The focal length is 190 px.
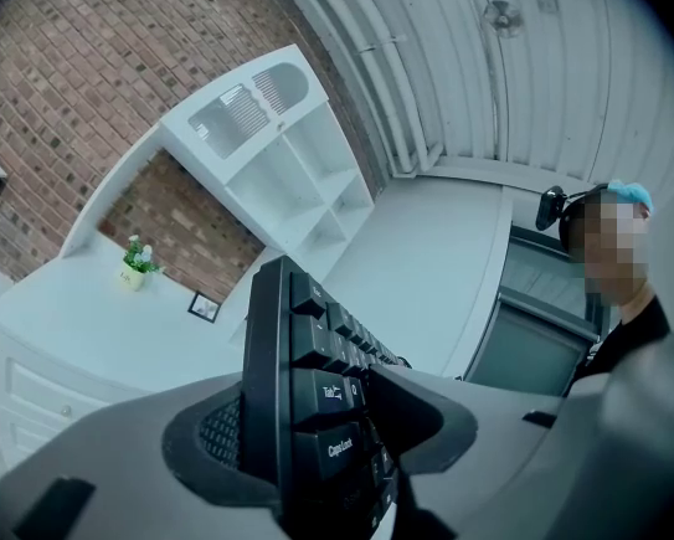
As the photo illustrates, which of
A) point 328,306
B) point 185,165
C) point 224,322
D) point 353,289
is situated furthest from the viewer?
point 353,289

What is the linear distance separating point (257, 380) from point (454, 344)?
1.085m

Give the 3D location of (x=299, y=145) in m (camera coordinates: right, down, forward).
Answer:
(-0.198, -0.705, 0.935)

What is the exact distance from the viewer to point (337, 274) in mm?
1466

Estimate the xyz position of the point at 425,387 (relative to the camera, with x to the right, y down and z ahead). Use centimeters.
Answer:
(4.2, 5.4, 7.5)

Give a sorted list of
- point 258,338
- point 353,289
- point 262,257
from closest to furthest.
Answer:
point 258,338 < point 262,257 < point 353,289

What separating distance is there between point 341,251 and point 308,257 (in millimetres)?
215

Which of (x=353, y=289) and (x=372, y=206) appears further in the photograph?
(x=353, y=289)

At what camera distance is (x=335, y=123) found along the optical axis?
0.794m

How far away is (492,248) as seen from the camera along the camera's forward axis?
1.025m

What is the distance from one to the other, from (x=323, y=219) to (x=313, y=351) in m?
1.027

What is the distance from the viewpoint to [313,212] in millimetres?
910

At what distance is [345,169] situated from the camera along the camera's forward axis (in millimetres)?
1027

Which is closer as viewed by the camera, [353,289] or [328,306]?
[328,306]

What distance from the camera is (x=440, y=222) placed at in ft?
4.288

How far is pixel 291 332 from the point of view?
87 millimetres

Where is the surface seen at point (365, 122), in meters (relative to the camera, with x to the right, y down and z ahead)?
(0.266, -1.254, 1.360)

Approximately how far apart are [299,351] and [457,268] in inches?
49.51

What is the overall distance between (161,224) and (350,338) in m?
0.953

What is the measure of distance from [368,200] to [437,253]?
0.580m

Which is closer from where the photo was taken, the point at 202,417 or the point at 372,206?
the point at 202,417

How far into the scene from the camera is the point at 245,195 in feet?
2.663

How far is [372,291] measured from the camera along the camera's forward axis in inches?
49.53
